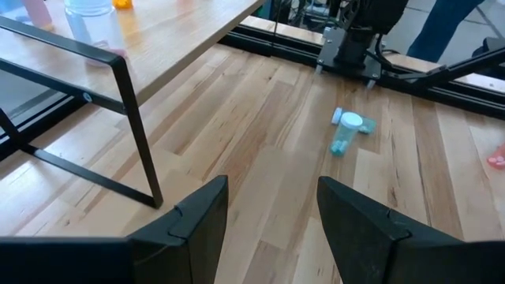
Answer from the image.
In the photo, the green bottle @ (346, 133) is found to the right of the gripper.
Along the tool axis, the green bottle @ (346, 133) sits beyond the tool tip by 0.229 metres.
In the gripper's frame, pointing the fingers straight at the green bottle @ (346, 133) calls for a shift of 0.112 metres right and 0.048 metres down.
